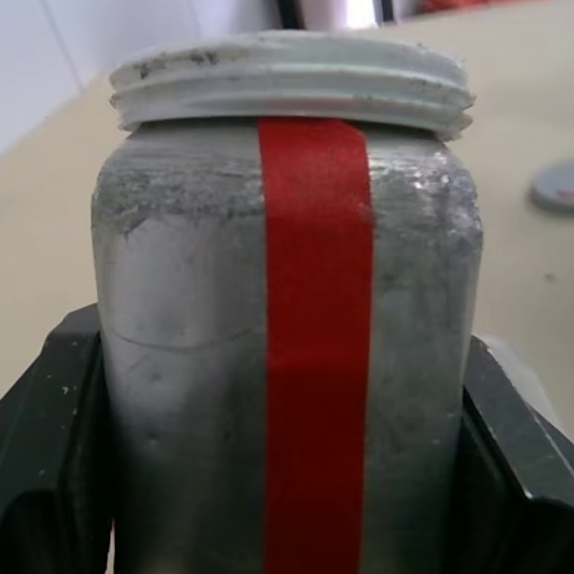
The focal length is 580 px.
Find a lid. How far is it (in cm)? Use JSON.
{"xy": [271, 74], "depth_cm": 5.9}
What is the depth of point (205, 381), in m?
0.061
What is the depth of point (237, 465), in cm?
6.1
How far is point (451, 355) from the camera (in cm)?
6.2
